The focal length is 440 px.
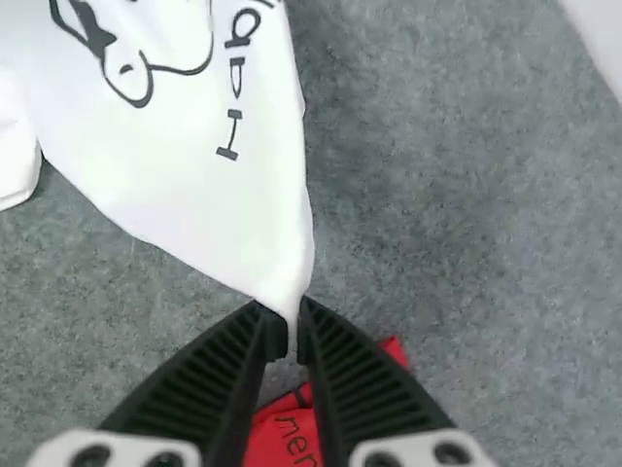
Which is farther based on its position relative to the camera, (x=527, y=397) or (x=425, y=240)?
(x=527, y=397)

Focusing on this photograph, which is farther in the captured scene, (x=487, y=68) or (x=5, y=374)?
(x=487, y=68)

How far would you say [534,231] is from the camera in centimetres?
31.0

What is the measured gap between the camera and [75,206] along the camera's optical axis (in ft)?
0.72

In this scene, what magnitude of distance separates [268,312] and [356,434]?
0.05 m

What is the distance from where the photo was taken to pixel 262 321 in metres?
0.12

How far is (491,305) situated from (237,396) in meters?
0.26

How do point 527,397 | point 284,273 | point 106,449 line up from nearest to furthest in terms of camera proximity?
1. point 106,449
2. point 284,273
3. point 527,397

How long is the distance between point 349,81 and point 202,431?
0.22 metres

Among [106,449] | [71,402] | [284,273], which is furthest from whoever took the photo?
[71,402]

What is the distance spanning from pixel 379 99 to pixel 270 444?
0.695 ft

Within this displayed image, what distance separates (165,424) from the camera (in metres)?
0.08

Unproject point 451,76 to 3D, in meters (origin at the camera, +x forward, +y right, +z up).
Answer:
(0.274, 0.082, 0.098)

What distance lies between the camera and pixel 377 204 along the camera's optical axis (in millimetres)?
271

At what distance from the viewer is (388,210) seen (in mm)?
273

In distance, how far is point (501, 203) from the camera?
29.9 centimetres

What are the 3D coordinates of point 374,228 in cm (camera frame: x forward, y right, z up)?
(27.2, 3.4, 0.4)

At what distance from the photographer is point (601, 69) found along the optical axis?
1.015 ft

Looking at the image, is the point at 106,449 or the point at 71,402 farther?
the point at 71,402

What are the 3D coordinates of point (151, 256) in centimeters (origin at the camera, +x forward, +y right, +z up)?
(23.5, -9.0, -1.2)

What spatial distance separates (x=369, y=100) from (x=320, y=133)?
37 mm

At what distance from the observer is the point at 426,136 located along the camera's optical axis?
27.5 cm

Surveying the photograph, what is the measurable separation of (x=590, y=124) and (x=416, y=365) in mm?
211
